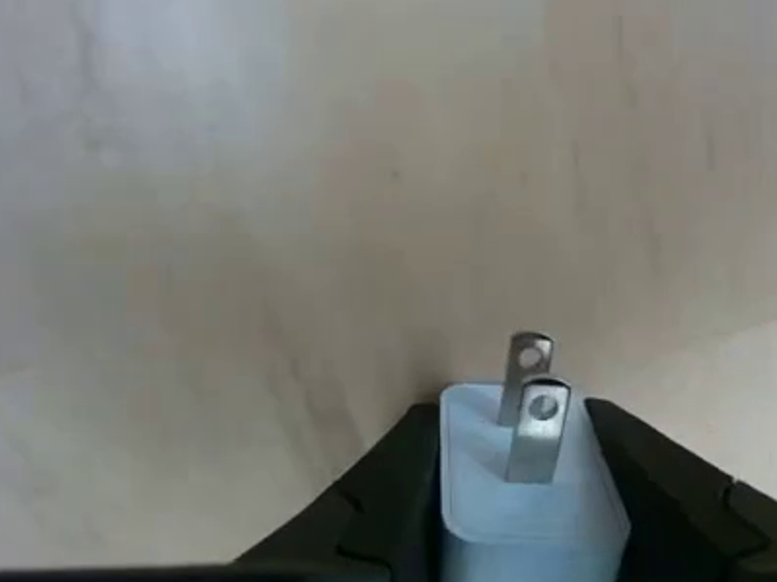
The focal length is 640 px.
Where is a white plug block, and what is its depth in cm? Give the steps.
Pixel: (536, 536)
Edge pixels: (444, 534), (625, 537)
Apparent size = sqrt((625 - 444)^2 + (537 - 534)^2) = 181 px
Actual size: about 2.2 cm
Depth = focal length * actual size / apparent size = 640 * 2.2 / 181 = 7.8 cm
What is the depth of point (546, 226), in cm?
9.9
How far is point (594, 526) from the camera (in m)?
0.08
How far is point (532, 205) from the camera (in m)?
0.10
